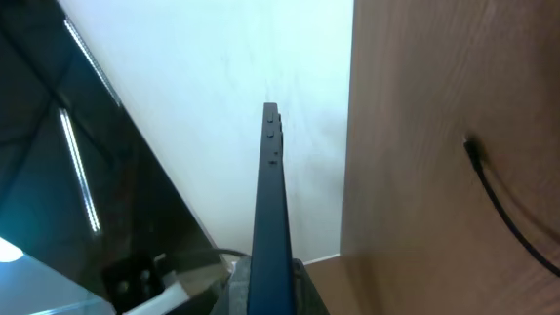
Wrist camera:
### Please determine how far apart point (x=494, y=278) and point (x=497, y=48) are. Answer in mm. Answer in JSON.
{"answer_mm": 203}

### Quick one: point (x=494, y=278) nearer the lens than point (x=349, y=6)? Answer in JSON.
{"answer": true}

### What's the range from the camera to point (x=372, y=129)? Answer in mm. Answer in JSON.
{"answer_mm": 509}

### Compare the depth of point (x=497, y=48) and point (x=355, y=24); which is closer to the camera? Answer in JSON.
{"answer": "point (x=497, y=48)"}

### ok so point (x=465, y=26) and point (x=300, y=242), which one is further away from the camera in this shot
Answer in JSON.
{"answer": "point (x=300, y=242)"}

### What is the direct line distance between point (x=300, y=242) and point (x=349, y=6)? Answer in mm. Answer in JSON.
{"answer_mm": 677}

